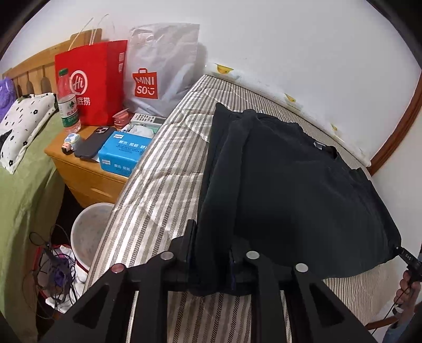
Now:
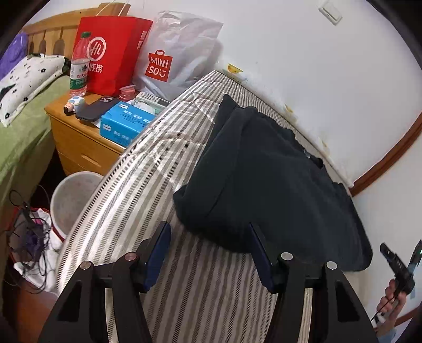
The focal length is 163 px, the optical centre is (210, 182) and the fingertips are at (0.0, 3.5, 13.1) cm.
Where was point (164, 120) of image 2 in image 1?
[152, 155]
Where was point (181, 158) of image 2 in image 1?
[175, 200]
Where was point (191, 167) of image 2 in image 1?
[186, 207]
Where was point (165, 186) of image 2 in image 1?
[161, 236]
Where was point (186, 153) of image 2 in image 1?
[180, 191]
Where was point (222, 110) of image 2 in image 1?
[216, 125]
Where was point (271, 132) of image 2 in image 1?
[275, 137]
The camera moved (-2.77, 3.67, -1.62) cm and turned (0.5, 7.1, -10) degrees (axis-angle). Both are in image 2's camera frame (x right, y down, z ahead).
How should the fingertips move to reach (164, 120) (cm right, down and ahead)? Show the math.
In image 1: (152, 155)
Lens distortion: small
Without the rotation = (152, 155) rotated by (-0.5, -7.1, 10) degrees = (134, 143)
Disparity in x = 134 − 164 = -30 px
Pixels from centre = 134 − 210 = -76 px
Depth = (focal length × move right − pixels from centre × move ahead) / disparity = (163 × (-2.77) − (-76) × (-1.62)) / (-30) = (-451.51 − 123.12) / (-30) = -574.63 / (-30) = 19.2 cm
Right of the camera ≈ -5.8 cm
Down from the camera ≈ -7.9 cm
Offset = (right, down, depth) − fingertips = (-5.8, -7.9, 19.2) − (0.0, 3.5, 13.1) = (-5.8, -11.4, 6.1) cm
Between the fingers? no
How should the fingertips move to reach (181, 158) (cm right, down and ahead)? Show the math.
In image 1: (175, 200)
Lens distortion: small
Without the rotation = (175, 200) rotated by (-0.5, -7.1, 10) degrees = (150, 194)
Disparity in y = 194 − 158 = 36 px
Pixels from centre = 194 − 182 = 12 px
Depth = (focal length × move down − pixels from centre × move ahead) / disparity = (163 × 3.67 − 12 × (-1.62)) / 36 = (598.21 − (-19.44)) / 36 = 617.65 / 36 = 17.2 cm
Right of the camera = (x − centre x) × depth / focal length = (181 − 210) × 17.2 / 163 = -3.1 cm
Down from the camera = (y − centre y) × depth / focal length = (158 − 182) × 17.2 / 163 = -2.5 cm
Offset = (right, down, depth) − fingertips = (-3.1, -2.5, 17.2) − (0.0, 3.5, 13.1) = (-3.1, -6.0, 4.1) cm
Between the fingers? no
